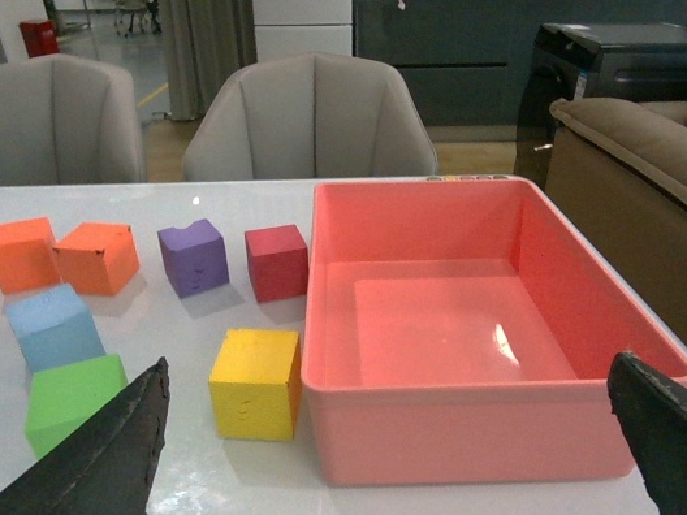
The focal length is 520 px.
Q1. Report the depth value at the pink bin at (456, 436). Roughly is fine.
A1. about 34cm

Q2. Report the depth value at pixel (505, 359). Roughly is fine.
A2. about 49cm

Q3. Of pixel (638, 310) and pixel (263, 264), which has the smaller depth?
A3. pixel (638, 310)

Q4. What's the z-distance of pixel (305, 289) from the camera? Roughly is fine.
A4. about 57cm

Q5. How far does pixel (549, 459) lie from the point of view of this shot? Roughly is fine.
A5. about 36cm

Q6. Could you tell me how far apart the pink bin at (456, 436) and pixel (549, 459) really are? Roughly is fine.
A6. about 7cm

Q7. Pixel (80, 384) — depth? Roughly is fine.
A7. about 37cm

